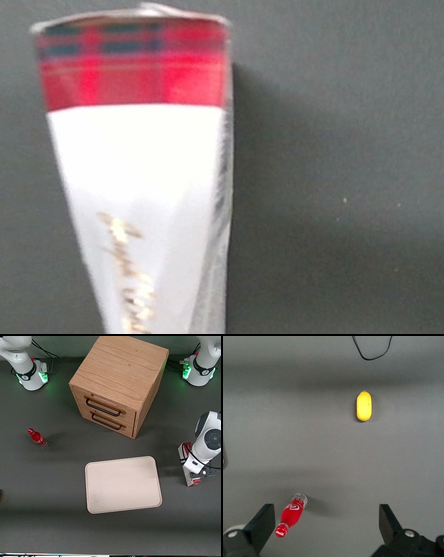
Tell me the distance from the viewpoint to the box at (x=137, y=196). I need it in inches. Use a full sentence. From the lens, the box at (x=137, y=196) is about 4.8 inches away.
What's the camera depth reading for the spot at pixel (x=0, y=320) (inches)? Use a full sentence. Measured from the camera, the spot at pixel (x=0, y=320) is 9.1 inches away.
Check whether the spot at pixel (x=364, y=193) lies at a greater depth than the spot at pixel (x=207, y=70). yes
